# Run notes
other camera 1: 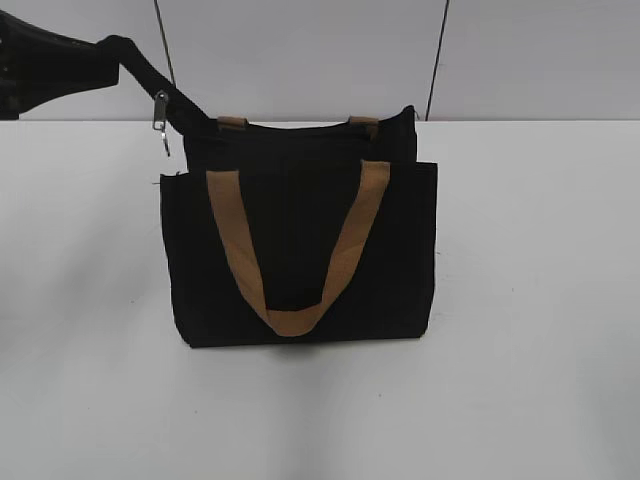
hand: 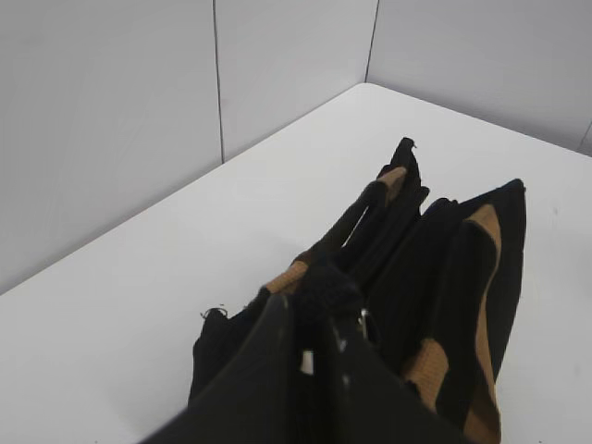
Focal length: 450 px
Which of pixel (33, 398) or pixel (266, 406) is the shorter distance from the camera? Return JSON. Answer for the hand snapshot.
{"answer": "pixel (266, 406)"}
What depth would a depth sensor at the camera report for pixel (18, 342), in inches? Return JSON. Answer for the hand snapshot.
{"answer_in": 15.1}
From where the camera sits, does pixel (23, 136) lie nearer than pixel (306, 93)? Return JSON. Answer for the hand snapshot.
{"answer": true}
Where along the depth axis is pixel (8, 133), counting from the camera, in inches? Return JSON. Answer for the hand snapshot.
{"answer_in": 14.6}
